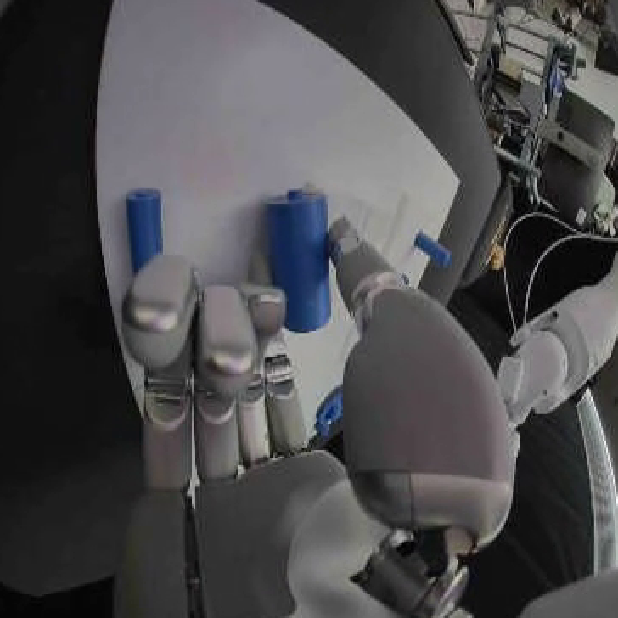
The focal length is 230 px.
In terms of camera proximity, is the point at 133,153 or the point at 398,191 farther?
the point at 398,191

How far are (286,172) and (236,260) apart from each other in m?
0.05

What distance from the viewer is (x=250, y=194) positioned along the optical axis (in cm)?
11.3

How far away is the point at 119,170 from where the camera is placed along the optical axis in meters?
0.07

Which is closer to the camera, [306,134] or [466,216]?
[306,134]

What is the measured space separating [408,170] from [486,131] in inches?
10.21

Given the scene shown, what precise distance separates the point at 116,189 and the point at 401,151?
19.8 cm

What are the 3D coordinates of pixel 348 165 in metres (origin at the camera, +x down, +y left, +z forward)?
(-0.078, -0.027, 0.143)

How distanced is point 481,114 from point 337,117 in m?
0.29

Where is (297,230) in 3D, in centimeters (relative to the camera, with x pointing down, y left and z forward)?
(-3.3, 0.6, 11.7)

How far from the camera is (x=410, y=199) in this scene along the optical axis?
208 millimetres

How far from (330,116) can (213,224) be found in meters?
0.08

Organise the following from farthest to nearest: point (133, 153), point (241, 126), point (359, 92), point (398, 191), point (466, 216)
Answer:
point (466, 216), point (398, 191), point (359, 92), point (241, 126), point (133, 153)

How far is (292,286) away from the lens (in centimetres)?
13.0

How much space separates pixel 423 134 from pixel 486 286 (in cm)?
309.8

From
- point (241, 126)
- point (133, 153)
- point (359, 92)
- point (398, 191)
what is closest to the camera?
point (133, 153)

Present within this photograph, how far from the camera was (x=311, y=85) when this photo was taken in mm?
101

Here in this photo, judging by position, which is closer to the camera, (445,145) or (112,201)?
(112,201)

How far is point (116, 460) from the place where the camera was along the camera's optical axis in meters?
0.13

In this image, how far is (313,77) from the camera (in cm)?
9.9

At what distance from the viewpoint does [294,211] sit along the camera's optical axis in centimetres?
11.3

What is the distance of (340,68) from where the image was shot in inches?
4.11

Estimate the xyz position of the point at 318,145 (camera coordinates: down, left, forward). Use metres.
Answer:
(-0.078, -0.006, 0.123)
